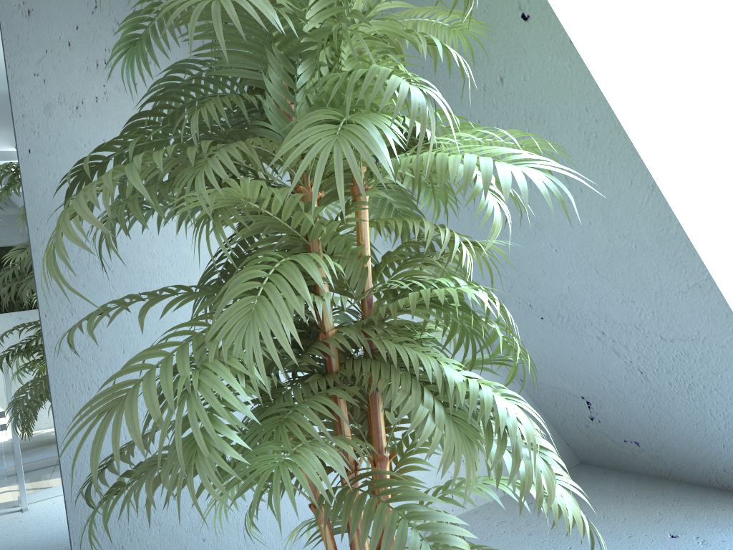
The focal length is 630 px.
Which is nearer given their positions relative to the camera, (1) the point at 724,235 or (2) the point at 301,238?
(2) the point at 301,238

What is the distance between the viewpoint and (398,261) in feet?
4.30

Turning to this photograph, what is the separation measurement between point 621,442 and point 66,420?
2.18m

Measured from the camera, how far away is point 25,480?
182 centimetres

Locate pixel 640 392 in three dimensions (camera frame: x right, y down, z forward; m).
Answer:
(1.03, 0.44, 2.39)

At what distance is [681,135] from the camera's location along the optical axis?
1.78 m

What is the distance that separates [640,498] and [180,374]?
2.31 metres

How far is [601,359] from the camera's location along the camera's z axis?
2391 mm

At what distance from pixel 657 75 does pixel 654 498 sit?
5.49 feet

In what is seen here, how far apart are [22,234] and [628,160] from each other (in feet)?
5.67

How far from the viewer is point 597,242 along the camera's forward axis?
1973 mm

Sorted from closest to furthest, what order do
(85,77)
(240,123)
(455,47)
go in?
(240,123) < (455,47) < (85,77)

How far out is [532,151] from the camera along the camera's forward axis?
1337 millimetres

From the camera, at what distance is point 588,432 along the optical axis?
2835mm

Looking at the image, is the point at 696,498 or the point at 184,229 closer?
the point at 184,229

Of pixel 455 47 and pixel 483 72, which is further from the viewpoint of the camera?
pixel 483 72

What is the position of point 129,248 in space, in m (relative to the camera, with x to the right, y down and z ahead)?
(-0.75, -0.09, 2.02)

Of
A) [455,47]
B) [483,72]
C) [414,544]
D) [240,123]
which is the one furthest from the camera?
[483,72]

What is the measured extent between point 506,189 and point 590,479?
2.43 m

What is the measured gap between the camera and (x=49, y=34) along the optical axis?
1943 millimetres

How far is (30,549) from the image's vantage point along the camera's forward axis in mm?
1809

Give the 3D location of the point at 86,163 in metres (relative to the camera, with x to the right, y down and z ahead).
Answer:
(-0.47, -0.19, 1.06)

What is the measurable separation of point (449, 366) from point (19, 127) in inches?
61.2
